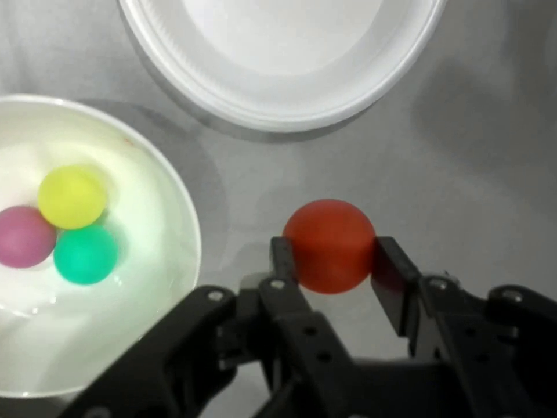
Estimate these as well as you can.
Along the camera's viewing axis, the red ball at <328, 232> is 6.4 in out.
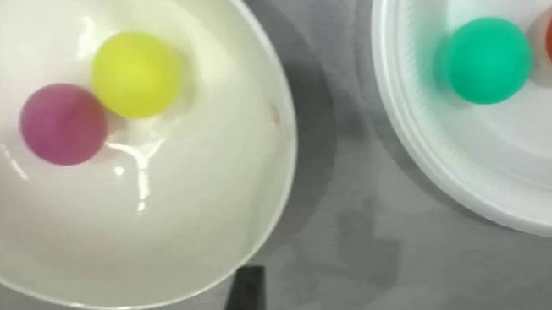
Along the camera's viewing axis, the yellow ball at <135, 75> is 11.0 in out.
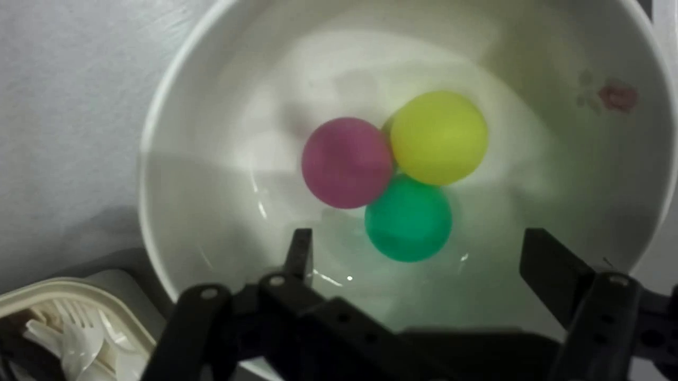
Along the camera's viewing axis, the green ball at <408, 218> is 6.7 in out.
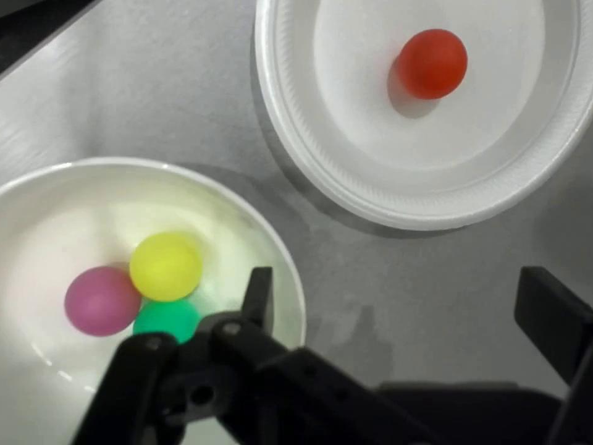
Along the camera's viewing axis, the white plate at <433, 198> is 11.7 in out.
